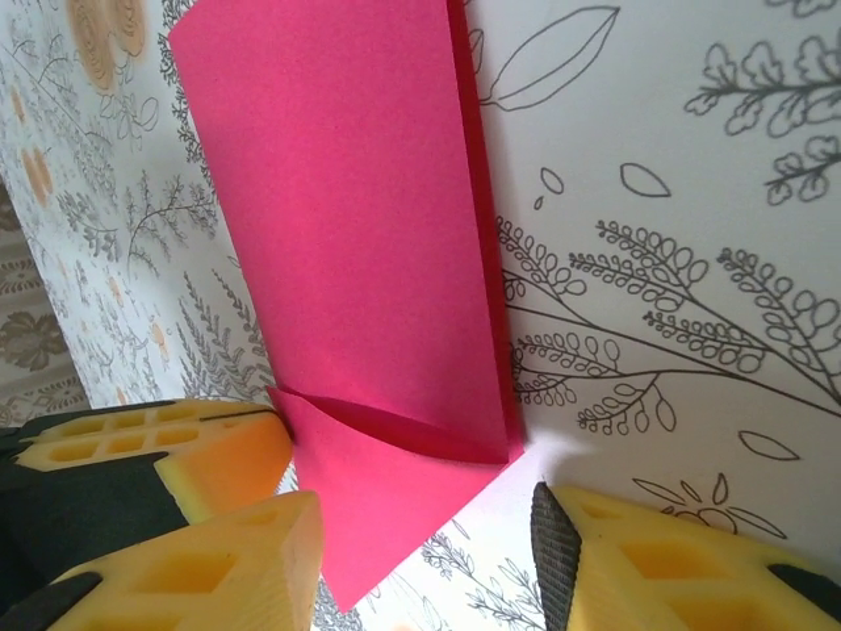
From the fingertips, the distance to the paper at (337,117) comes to 0.075 meters.
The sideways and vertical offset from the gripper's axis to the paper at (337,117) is 0.017 meters to the left and 0.065 meters up.
